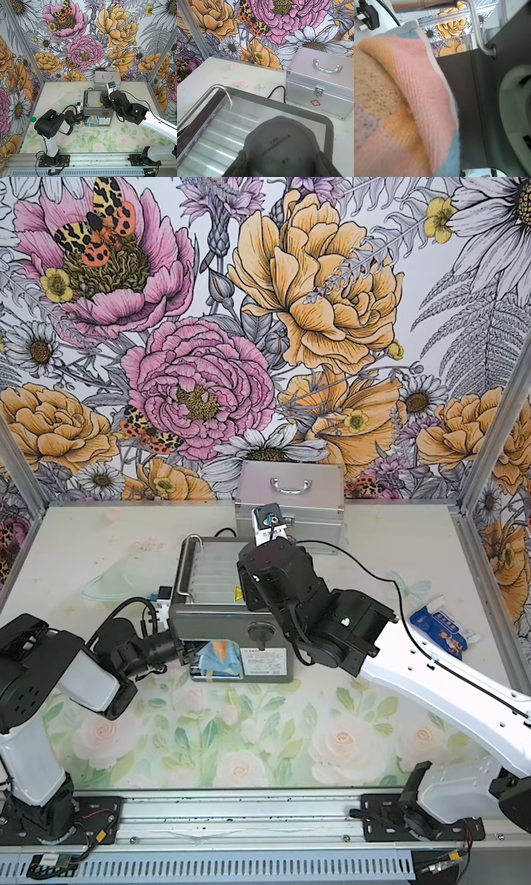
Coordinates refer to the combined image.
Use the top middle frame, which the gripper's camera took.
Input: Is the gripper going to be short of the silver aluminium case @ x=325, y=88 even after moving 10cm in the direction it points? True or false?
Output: True
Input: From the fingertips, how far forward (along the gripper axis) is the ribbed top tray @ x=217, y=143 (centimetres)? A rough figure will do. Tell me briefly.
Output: Approx. 5cm.
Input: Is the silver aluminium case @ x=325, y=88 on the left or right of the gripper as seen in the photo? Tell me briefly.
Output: Going by the photo, right.
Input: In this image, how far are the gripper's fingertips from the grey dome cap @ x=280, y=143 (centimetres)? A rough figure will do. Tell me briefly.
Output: Estimated at 1cm.
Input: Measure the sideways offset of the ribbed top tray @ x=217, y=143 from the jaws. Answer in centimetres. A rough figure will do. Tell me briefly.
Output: 9cm to the left, approximately.
